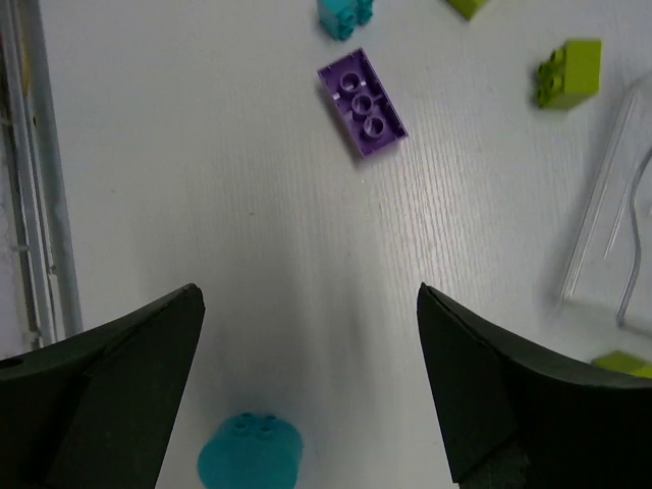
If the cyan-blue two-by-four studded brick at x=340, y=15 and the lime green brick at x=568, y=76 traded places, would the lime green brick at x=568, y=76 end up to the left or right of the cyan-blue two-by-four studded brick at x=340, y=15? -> left
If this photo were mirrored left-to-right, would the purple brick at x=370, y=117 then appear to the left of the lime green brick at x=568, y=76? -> no
